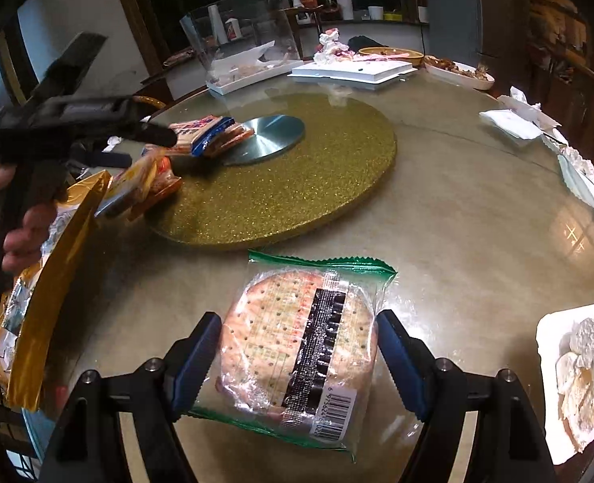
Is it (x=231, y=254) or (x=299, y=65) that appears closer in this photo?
(x=231, y=254)

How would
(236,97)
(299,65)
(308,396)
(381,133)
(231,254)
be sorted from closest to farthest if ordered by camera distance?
(308,396) < (231,254) < (381,133) < (236,97) < (299,65)

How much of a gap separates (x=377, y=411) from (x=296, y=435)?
6.8cm

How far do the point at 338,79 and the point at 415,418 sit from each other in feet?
1.724

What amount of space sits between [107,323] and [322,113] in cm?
35.7

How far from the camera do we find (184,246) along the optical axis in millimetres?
201

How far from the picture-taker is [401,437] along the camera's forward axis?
0.322ft

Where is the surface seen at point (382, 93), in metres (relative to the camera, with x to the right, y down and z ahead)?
(0.151, -0.266, 0.364)

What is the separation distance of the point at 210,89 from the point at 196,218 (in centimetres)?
58.9

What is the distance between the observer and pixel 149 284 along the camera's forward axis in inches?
7.98

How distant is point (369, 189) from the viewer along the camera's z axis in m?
0.198

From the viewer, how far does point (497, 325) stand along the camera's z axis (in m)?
0.121

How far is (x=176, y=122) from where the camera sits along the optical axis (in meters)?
0.480

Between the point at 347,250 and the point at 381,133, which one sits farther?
the point at 381,133

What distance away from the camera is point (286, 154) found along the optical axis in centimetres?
24.6

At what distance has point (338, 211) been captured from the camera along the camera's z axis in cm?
19.0

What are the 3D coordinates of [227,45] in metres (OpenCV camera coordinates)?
(-0.158, -0.454, 0.417)

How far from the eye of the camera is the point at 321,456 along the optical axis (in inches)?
3.96

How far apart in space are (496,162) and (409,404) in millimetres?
297

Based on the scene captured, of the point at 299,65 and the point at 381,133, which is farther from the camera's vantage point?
the point at 299,65

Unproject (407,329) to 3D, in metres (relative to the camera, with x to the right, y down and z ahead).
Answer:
(0.071, 0.055, 0.139)

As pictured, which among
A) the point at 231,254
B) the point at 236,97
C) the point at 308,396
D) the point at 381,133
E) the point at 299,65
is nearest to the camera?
the point at 308,396

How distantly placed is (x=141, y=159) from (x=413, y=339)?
0.938 ft
